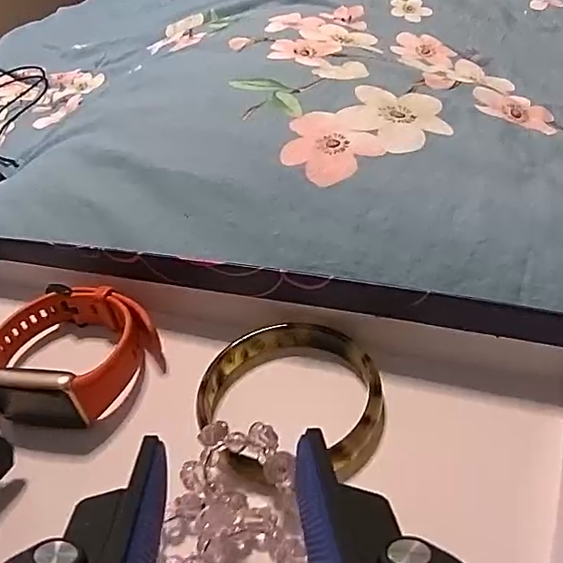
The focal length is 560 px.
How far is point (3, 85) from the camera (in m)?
0.893
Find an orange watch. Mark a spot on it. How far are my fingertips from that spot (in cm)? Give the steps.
Where the fingertips would meet: pixel (232, 468), depth: about 12.9 cm
Orange watch: pixel (25, 397), depth: about 18.8 cm
Forward = object depth - fingertip depth = 18.8 - 12.9 = 5.9 cm
Right of the fingertips: about -7.3 cm
Down from the fingertips: about -0.7 cm
Total distance = sqrt(forward^2 + right^2 + down^2) = sqrt(5.9^2 + (-7.3)^2 + (-0.7)^2) = 9.4 cm
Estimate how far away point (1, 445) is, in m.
0.173
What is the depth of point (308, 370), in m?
0.192
